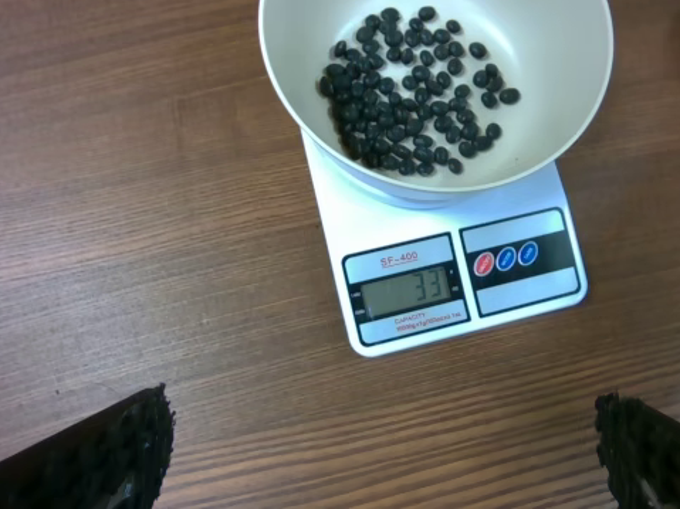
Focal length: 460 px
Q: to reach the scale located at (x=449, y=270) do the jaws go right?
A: yes
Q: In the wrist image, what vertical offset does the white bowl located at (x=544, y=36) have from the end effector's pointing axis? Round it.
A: 3in up
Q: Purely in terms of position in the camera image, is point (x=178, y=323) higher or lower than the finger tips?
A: higher
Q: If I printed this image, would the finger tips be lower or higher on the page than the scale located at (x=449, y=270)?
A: lower
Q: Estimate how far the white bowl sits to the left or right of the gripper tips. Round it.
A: 3in right
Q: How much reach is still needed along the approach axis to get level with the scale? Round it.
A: 7in
